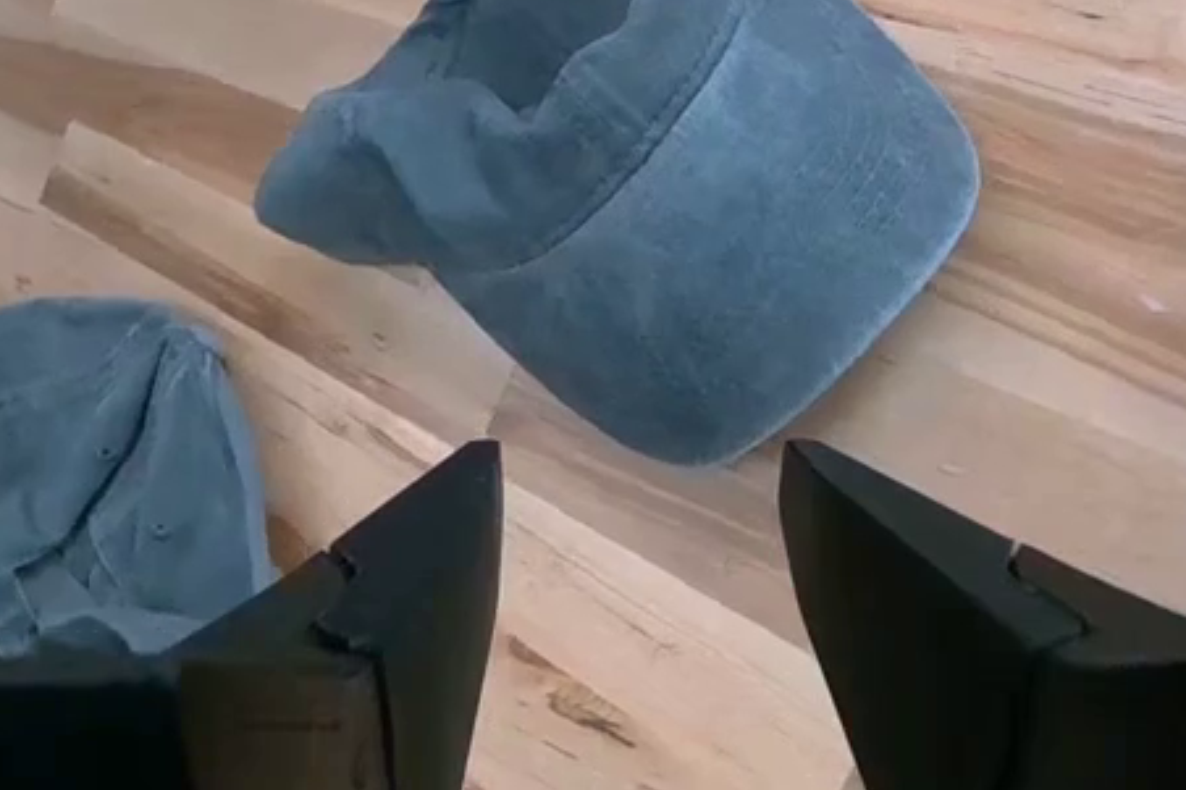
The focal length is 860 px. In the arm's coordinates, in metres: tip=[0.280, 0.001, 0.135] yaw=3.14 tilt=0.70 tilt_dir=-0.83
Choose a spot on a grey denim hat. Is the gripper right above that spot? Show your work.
Grey denim hat: pixel (644, 140)
Going straight down, the gripper lands at: (882, 457)
Offset right in the picture: about -0.046 m
Offset up in the picture: about 0.083 m
Picture right, in the arm's axes = (cos(yaw), sin(yaw)) = (cos(3.14), sin(3.14)) = (-1.000, 0.002)
Picture up, in the arm's axes = (-sin(yaw), cos(yaw)) = (-0.002, -1.000)
Move = offset right * picture right + offset up * picture up = -0.046 * (-1.000, 0.002) + 0.083 * (-0.002, -1.000) = (0.046, -0.083) m
Target = tip + move = (0.280, 0.001) + (0.046, -0.083) = (0.326, -0.082) m
Length of the move = sqrt(0.046^2 + (-0.083)^2) = 0.095 m
Lined up (within 0.02 m)? 0.095 >= 0.02, so no
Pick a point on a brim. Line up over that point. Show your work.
Brim: pixel (691, 321)
Going straight down, the gripper lands at: (882, 457)
Offset right in the picture: about -0.038 m
Offset up in the picture: about 0.036 m
Picture right, in the arm's axes = (cos(yaw), sin(yaw)) = (cos(3.14), sin(3.14)) = (-1.000, 0.002)
Picture up, in the arm's axes = (-sin(yaw), cos(yaw)) = (-0.002, -1.000)
Move = offset right * picture right + offset up * picture up = -0.038 * (-1.000, 0.002) + 0.036 * (-0.002, -1.000) = (0.038, -0.036) m
Target = tip + move = (0.280, 0.001) + (0.038, -0.036) = (0.318, -0.035) m
Length of the move = sqrt(0.038^2 + (-0.036)^2) = 0.052 m
Lined up before moving (within 0.02 m)? 0.052 >= 0.02, so no
